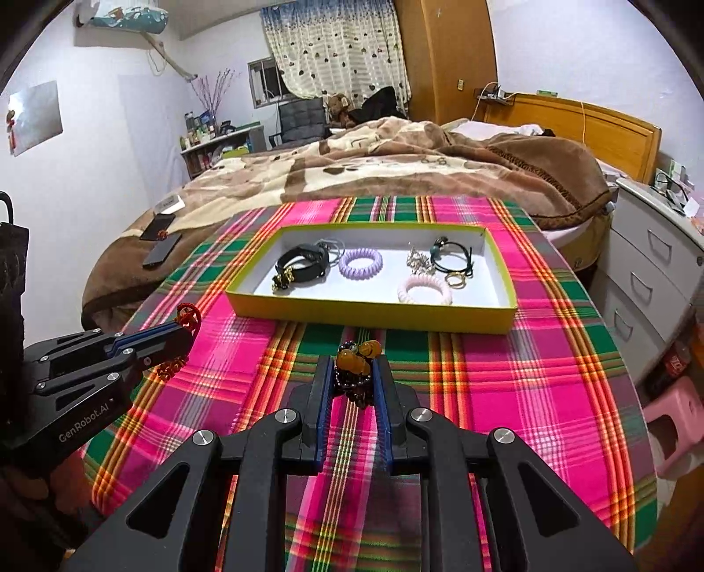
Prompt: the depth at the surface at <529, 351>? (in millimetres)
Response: 196

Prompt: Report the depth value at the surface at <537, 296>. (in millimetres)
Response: 242

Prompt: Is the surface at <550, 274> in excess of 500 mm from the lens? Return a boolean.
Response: False

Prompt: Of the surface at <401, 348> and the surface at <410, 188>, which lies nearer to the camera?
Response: surface at <401, 348>

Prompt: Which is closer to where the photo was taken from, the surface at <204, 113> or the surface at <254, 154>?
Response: surface at <254, 154>

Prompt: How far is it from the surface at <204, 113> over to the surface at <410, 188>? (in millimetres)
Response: 2597

